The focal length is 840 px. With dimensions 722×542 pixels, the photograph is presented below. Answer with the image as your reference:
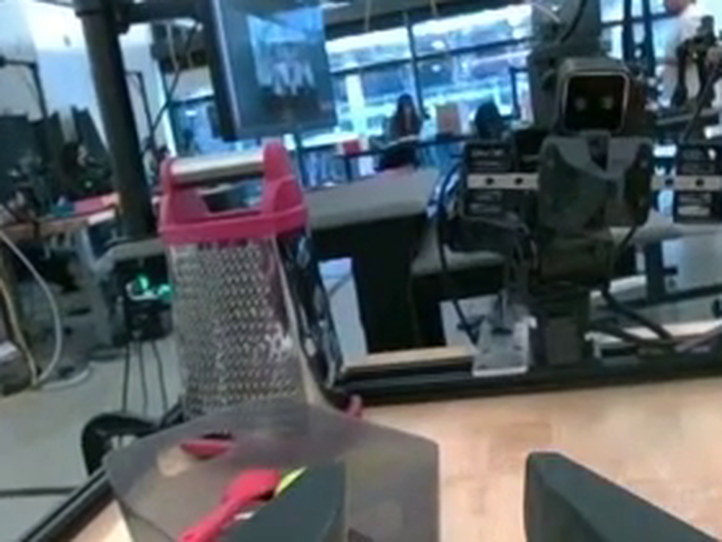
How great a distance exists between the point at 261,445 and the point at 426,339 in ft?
1.870

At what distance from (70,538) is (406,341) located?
0.609 m

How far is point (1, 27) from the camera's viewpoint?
17.061 feet

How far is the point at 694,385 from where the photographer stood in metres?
0.693

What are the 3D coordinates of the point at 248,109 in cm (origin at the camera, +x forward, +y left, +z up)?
(107.7, 14.3, 20.2)

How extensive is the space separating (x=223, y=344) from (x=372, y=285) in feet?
1.501

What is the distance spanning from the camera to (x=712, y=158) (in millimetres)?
580

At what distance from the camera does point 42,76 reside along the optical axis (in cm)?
522.7

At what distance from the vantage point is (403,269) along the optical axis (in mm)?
1105

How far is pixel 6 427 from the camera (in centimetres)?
372.8

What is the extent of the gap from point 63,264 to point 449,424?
4.384 metres

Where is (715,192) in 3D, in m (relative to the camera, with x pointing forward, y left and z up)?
(0.582, -0.243, 0.053)

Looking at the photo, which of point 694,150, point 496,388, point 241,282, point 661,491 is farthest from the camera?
point 496,388

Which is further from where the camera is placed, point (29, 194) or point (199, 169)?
point (29, 194)

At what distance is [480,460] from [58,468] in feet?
9.454

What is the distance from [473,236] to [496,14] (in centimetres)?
434.7

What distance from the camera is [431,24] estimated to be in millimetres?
4689

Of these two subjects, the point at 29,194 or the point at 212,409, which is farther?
the point at 29,194

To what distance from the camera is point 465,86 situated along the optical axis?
4.711 m

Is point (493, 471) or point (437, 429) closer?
point (493, 471)

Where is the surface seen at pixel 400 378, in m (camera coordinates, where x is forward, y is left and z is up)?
(0.806, -0.038, -0.105)

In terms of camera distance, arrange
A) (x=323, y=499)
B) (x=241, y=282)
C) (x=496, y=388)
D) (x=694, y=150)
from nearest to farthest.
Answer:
(x=323, y=499) → (x=694, y=150) → (x=241, y=282) → (x=496, y=388)

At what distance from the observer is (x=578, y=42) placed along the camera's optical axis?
2.130 ft
